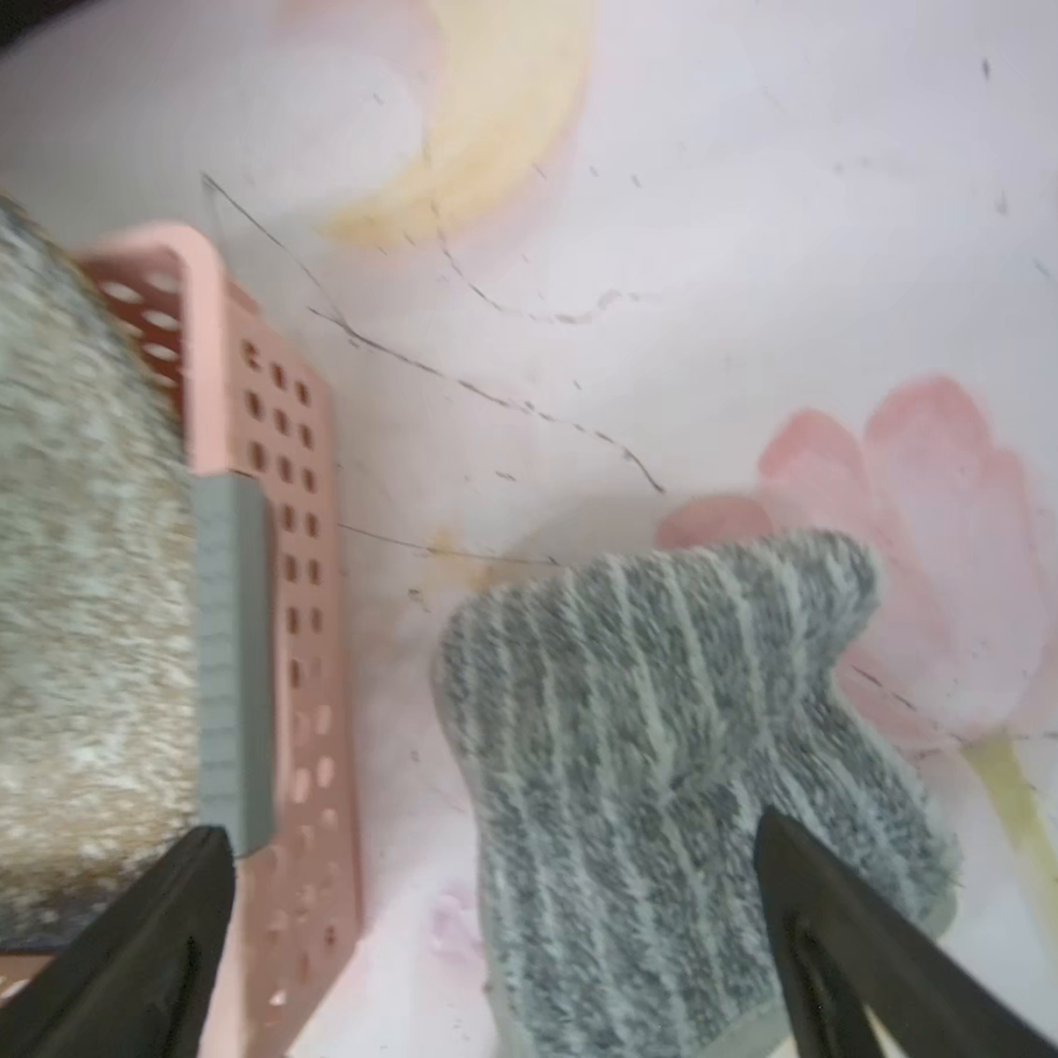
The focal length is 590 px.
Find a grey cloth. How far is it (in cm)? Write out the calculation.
Pixel: (643, 707)
Edge pixels: (480, 844), (908, 764)
Span in pixels = sqrt((908 - 480)^2 + (844 - 764)^2) = 435 px
True span: about 10.9 cm
Depth = focal length * true span / span in pixels = 590 * 10.9 / 435 = 14.8 cm
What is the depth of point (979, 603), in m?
0.171
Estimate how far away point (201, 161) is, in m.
0.264
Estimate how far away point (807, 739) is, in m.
0.149
